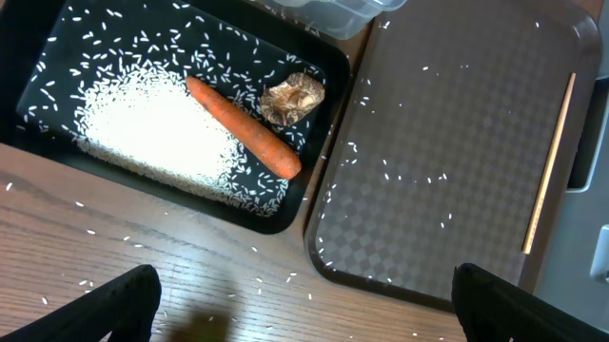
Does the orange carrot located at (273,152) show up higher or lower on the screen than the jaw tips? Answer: higher
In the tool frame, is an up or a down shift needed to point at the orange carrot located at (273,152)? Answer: down
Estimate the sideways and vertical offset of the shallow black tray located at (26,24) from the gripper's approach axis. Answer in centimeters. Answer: 23.1 to the left / 7.0 up
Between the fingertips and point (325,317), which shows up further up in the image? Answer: the fingertips
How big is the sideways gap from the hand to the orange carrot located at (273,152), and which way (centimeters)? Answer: 3.1 to the left
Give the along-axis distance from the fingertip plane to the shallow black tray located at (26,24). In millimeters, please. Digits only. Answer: 209
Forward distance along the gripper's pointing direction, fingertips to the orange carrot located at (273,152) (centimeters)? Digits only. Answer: 19.7
